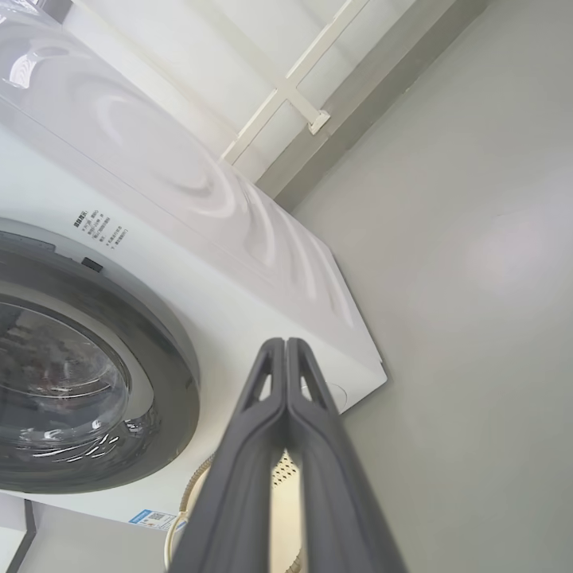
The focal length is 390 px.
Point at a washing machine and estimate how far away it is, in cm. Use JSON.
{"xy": [39, 277], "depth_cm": 38.1}
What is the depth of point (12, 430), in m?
0.615
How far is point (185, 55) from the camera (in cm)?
117.3
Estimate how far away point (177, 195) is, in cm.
51.3
